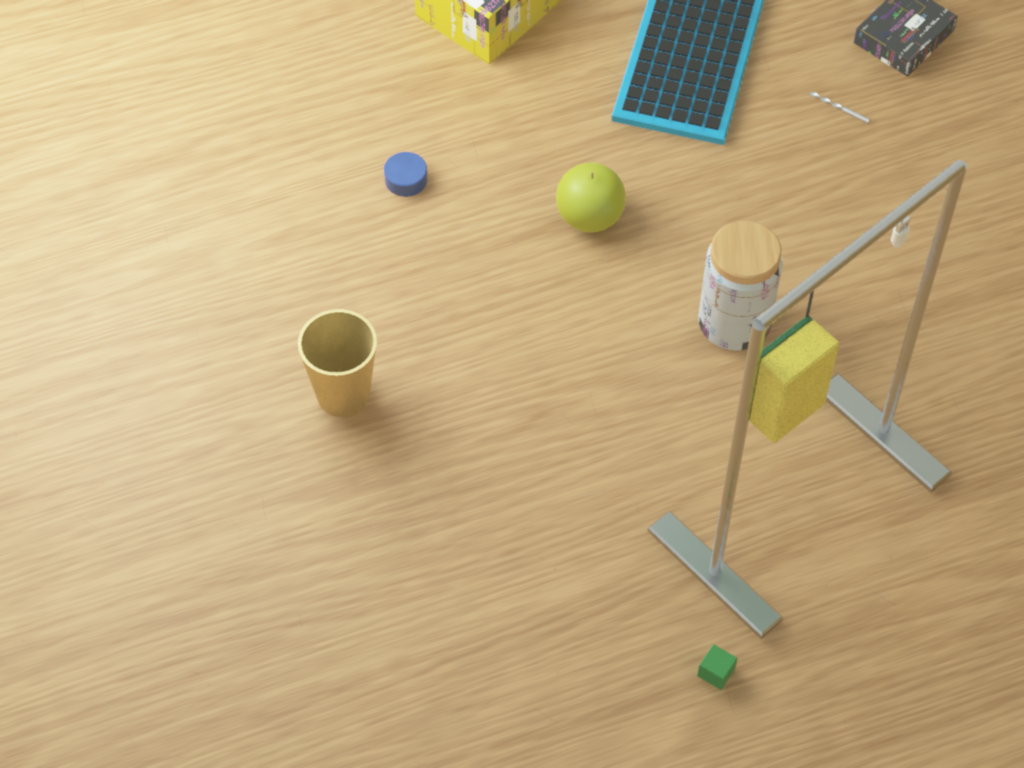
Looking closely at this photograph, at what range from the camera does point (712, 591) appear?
2174 mm

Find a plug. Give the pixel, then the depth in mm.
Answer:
(900,233), 1895 mm

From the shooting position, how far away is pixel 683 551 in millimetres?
2190

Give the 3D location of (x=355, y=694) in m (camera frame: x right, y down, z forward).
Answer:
(-0.150, 0.298, 2.120)

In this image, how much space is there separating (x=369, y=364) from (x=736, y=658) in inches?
18.36

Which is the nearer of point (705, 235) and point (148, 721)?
point (148, 721)

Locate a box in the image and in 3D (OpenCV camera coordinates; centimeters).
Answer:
(905, 32), at (45.1, -40.2, 252.7)

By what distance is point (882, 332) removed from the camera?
7.686 feet

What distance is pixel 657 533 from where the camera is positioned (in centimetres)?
220.0

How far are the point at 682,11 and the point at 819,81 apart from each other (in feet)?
0.588

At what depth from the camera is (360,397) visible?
2258 mm

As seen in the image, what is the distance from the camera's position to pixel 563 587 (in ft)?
7.157

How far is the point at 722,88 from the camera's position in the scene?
2.496 m

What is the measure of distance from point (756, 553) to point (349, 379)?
1.450 ft

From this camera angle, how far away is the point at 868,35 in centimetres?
252.5

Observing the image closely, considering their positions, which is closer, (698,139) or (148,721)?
(148,721)

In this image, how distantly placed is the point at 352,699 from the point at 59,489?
38.2 centimetres

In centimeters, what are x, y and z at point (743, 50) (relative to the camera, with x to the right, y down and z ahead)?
(26.5, -38.2, 253.0)

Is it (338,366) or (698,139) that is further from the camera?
(698,139)
